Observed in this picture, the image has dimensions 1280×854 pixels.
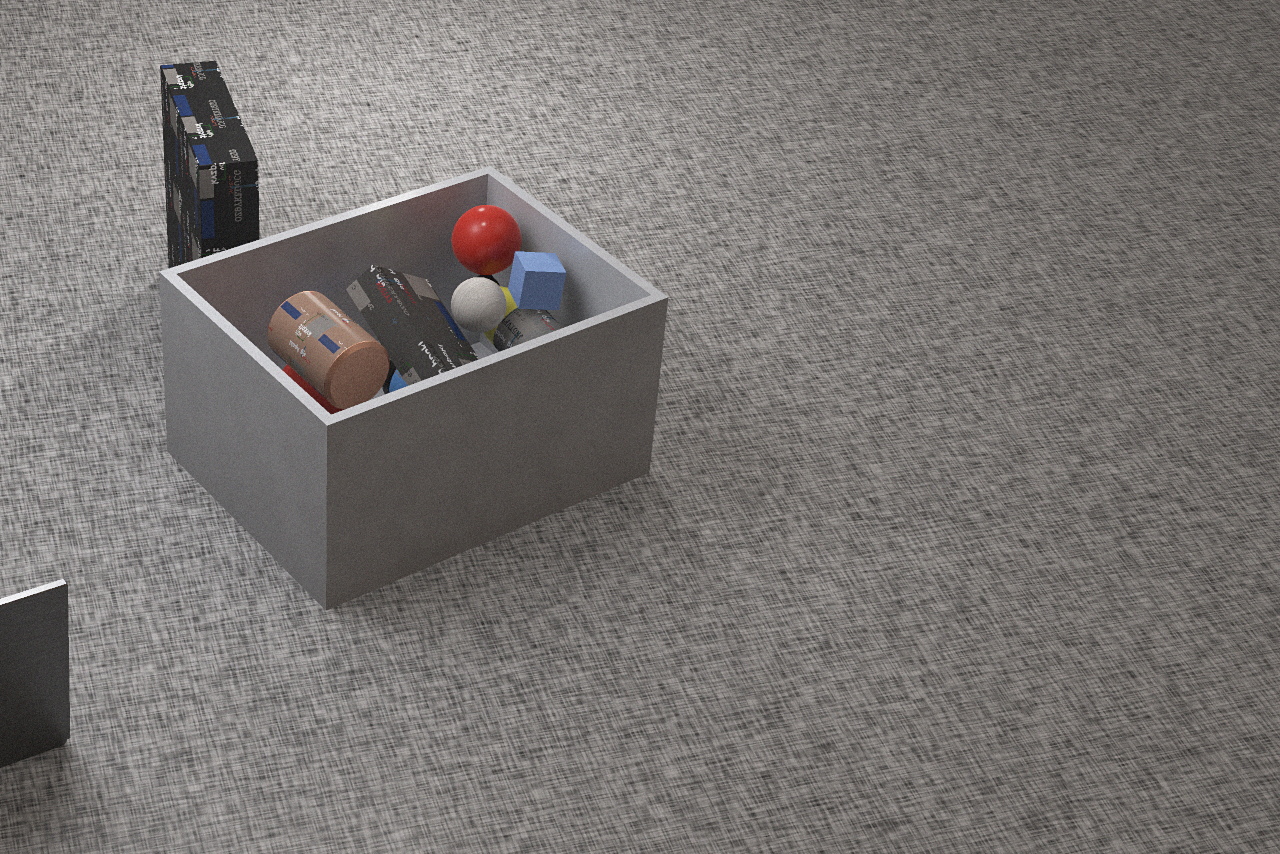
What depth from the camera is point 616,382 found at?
7.694ft

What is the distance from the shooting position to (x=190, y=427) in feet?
7.717

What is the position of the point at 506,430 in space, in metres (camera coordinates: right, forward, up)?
(-0.130, 2.274, -0.003)

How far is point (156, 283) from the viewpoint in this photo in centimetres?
266.8

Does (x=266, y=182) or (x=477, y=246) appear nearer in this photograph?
(x=477, y=246)

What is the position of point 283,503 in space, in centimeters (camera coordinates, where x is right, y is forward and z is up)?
(-34.0, 223.7, -7.3)

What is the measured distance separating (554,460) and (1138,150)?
3.766 feet

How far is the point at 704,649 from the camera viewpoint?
2.240 m

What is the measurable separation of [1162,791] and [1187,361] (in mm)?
726

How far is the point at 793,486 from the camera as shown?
2459mm

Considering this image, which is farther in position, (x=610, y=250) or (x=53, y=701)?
(x=610, y=250)

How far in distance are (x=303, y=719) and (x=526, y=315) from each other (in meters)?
0.512

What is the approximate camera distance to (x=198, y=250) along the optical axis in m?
2.455

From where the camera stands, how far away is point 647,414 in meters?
2.405

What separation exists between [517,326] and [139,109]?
0.831 m

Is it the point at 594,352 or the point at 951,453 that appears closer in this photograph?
the point at 594,352

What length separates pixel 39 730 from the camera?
203.3 cm
